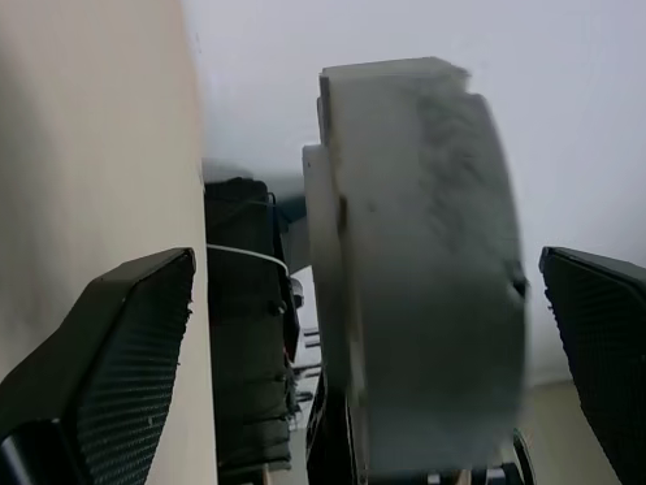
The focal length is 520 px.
Q: Can you tell if the surface at [459, 156] is closer to the camera than the surface at [96, 341]? Reply YES or NO.
A: NO
Q: How far would I have to move to get from the surface at [96, 341] to the surface at [429, 251] in a straight line? Reply in plain English.
A: About 0.051 m.
Q: What is the distance between the camera and the surface at [382, 343]? Reply in plain English.
A: It's about 0.083 m away.
Q: If I'm looking through this camera, how far away is the surface at [380, 221]? Reply in plain English.
A: 0.085 m or so.
Q: I want to know how far the surface at [142, 434] is from the camera. Reply in plain English.
A: Close to 0.078 m.
Q: Find the distance between the surface at [429, 251] and the camera. Reply in plain English.
A: I'd say 0.084 m.
Q: From the camera, how far is the surface at [382, 294]? Reply in plain English.
A: The surface at [382, 294] sits about 0.083 m away.
